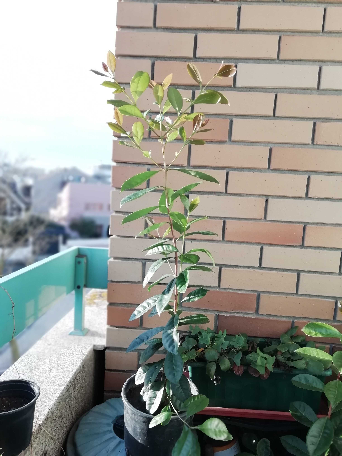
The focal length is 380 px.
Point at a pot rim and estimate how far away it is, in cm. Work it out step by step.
Position in the image: (143, 413)
Opposite edges: (121, 397), (186, 412)
Size in the image = √((186 - 121)² + (412 - 397)²) = 67 px
Physical size ≈ 16.0 cm
Distance from the camera = focal length × physical size / size in the image = 380 × 16.0 / 67 = 90.7 cm
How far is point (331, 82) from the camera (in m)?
1.107
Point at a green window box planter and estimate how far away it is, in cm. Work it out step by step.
Position in the image: (254, 389)
Opposite edges: (191, 380), (321, 395)
Size in the image = √((321 - 191)² + (395 - 380)²) = 131 px
Physical size ≈ 35.4 cm
Distance from the camera = focal length × physical size / size in the image = 380 × 35.4 / 131 = 102.7 cm
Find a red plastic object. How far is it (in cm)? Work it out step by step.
Position in the image: (248, 414)
Opposite edges: (198, 412), (322, 417)
Size in the image = √((322 - 198)² + (417 - 412)²) = 124 px
Physical size ≈ 33.2 cm
Distance from the camera = focal length × physical size / size in the image = 380 × 33.2 / 124 = 101.7 cm
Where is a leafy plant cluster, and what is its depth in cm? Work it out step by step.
Position in the image: (247, 353)
Opposite edges: (179, 349), (328, 364)
Size in the image = √((328 - 179)² + (364 - 349)²) = 150 px
Physical size ≈ 40.9 cm
Distance from the camera = focal length × physical size / size in the image = 380 × 40.9 / 150 = 103.6 cm
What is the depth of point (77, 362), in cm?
118.3
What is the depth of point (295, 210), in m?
1.148
